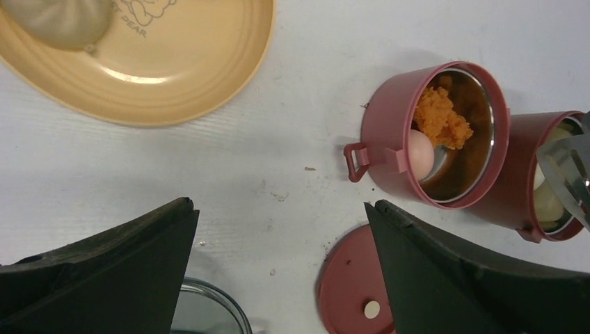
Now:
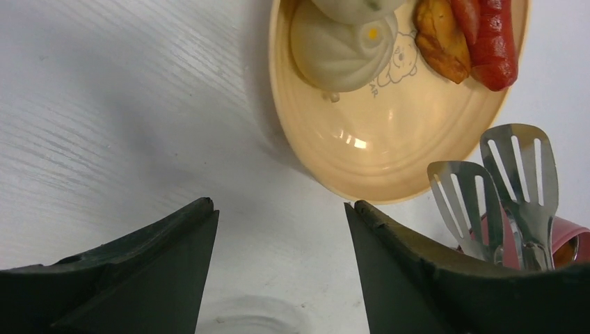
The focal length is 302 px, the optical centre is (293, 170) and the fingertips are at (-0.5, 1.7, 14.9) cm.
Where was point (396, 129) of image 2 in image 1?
[187, 59]
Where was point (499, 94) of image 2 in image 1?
out of view
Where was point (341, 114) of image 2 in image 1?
[116, 63]
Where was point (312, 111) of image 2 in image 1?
[76, 66]
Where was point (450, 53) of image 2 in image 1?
out of view
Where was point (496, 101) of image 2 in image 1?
[270, 2]
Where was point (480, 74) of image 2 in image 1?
out of view
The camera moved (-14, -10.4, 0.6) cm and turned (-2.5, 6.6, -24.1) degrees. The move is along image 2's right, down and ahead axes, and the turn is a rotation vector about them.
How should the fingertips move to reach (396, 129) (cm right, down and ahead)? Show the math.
In image 1: (187, 59)
Lens distortion: small
Corrected for the turn = (187, 59) rotated by (2.5, -6.6, 24.1) degrees = (207, -4)
Shift in x = 207 − 396 = -189 px
Pixels from centre = 207 − 293 = -86 px
Depth = (focal length × move right − pixels from centre × move ahead) ÷ shift = (302 × (-14) − (-86) × 0.6) ÷ (-189) = (-4228 − (-51.6)) ÷ (-189) = -4176.4 ÷ (-189) = 22.1 cm
Right of the camera = (x − centre x) × depth ÷ focal length = (396 − 293) × 22.1 ÷ 302 = 7.5 cm
Down from the camera = (y − centre y) × depth ÷ focal length = (129 − 170) × 22.1 ÷ 302 = -3.0 cm
From the fingertips = (right, down, depth) − fingertips = (7.5, -3.0, 22.1) − (-0.5, 1.7, 14.9) = (8.0, -4.7, 7.2) cm
Would the fingertips close on that exact spot? no
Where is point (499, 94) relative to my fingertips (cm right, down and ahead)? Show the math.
In image 1: out of view, so can't triangulate
Depth by eye ≈ 22.9 cm
Right of the camera ≈ 15.9 cm
Down from the camera ≈ -5.9 cm
From the fingertips = (right, down, depth) − fingertips = (15.9, -5.9, 22.9) − (-0.5, 1.7, 14.9) = (16.4, -7.6, 8.0) cm
Would the fingertips close on that exact spot? no
